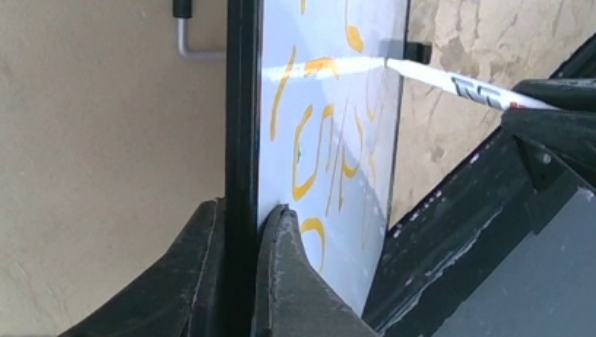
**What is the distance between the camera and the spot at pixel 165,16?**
Around 32.2 centimeters.

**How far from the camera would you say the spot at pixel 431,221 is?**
Around 49.3 centimeters.

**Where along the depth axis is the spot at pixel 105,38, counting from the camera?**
Around 30.9 centimeters.

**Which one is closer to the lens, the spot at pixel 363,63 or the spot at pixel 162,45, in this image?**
The spot at pixel 363,63.

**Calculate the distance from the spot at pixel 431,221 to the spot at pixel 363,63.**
Around 26.6 centimeters.

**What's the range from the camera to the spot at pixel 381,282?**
Around 47.9 centimeters.

